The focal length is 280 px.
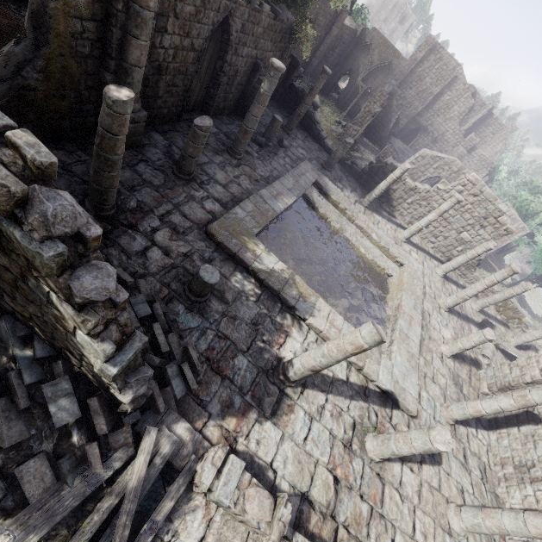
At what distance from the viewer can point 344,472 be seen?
7.25 meters

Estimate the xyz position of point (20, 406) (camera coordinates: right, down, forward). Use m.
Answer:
(-3.85, 2.08, 4.22)

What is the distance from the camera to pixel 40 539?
4.04 m

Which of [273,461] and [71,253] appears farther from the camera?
[273,461]

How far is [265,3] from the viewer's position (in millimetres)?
12117

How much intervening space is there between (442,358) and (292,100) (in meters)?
18.2

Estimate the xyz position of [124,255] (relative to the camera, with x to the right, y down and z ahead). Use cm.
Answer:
(-382, -40, 718)

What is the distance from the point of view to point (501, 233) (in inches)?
712

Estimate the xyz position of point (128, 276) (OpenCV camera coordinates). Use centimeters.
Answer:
(-341, 13, 661)

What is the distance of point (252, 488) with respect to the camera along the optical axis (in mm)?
5257

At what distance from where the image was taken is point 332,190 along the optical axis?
51.9ft

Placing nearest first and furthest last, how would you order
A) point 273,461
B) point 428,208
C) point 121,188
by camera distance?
point 273,461
point 121,188
point 428,208

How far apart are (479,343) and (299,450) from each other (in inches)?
402

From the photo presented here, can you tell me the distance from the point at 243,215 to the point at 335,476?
328 inches

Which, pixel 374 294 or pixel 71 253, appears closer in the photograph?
pixel 71 253

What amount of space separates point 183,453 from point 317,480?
3.49m

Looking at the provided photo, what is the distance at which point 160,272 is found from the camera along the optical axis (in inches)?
295

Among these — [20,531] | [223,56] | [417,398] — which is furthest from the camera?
[223,56]

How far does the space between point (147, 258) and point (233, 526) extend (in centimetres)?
630

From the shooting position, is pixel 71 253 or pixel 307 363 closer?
pixel 71 253

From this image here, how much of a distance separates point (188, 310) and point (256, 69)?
12.7 m

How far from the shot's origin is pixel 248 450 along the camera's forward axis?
622cm

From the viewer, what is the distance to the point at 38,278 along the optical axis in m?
3.31
